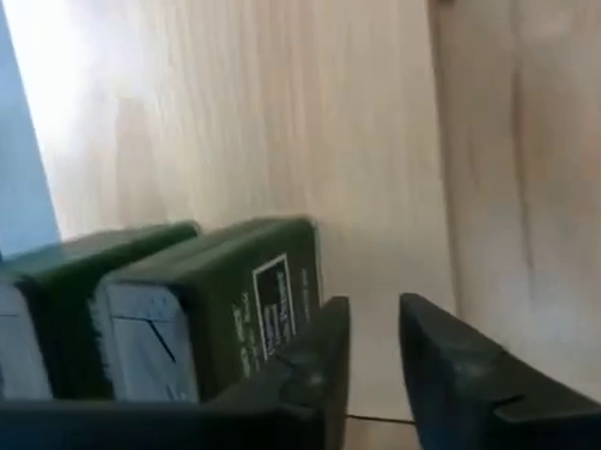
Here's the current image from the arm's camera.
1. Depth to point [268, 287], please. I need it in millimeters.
Close to 155 mm.
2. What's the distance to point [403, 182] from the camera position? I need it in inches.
Maybe 6.5 in.
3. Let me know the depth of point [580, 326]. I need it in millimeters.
About 190 mm.
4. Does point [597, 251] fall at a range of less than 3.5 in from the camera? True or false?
False
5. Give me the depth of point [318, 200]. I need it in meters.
Roughly 0.179 m.
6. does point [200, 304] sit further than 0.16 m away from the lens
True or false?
False
